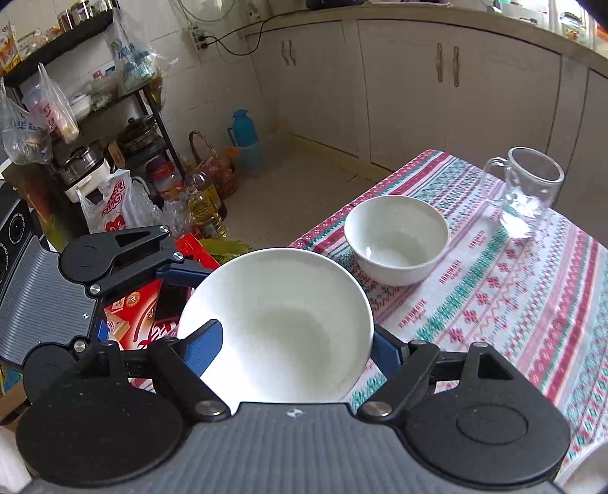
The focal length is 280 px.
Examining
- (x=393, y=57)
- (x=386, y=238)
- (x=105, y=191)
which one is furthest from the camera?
(x=105, y=191)

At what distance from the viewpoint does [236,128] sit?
1427 millimetres

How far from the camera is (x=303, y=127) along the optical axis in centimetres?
147.8

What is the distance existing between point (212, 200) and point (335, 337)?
3.880ft

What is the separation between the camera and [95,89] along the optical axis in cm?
81.8

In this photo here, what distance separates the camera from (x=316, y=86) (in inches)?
46.51

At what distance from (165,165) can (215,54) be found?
2.331ft

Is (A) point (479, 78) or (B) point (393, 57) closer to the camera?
(A) point (479, 78)

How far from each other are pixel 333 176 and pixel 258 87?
0.774m

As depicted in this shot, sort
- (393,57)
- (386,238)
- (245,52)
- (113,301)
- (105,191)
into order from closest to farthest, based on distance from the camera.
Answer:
(113,301), (386,238), (393,57), (105,191), (245,52)

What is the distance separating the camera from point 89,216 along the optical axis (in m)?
0.942

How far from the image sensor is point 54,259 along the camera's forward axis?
13.6 centimetres

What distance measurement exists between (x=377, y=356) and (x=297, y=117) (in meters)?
1.587

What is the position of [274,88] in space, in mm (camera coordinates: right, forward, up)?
(-130, 1427, 1010)

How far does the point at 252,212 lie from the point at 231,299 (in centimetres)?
121.6

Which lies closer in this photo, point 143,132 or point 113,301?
point 113,301

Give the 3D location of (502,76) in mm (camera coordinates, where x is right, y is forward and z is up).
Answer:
(600, 522, 541)

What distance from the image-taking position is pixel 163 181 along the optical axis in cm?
125.8

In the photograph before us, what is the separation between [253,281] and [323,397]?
7.7cm

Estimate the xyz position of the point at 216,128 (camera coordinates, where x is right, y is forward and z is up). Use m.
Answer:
(-0.481, 1.498, 0.790)

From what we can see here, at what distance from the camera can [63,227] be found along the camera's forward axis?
0.933 m

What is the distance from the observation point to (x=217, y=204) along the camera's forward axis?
1.255m

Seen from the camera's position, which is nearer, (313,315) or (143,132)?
(313,315)
